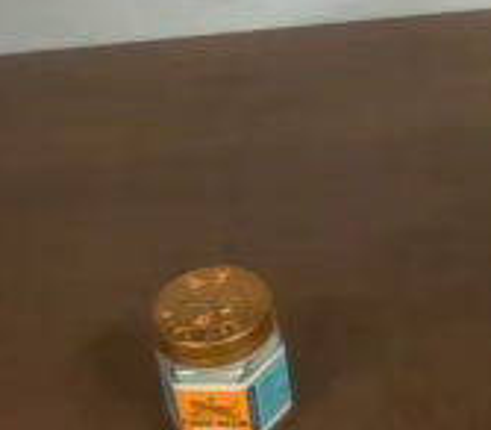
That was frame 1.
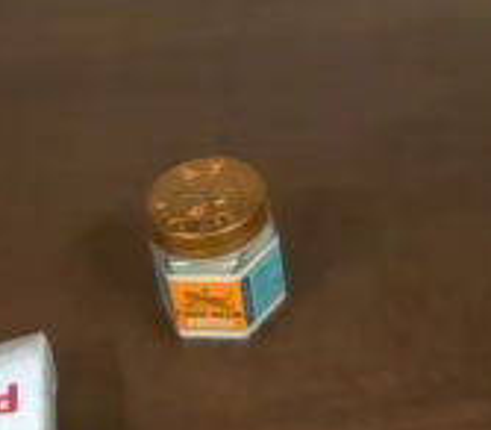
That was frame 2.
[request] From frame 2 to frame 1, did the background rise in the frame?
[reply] no
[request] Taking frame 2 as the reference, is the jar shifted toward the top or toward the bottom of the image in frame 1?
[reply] toward the bottom
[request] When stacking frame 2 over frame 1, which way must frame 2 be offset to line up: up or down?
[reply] down
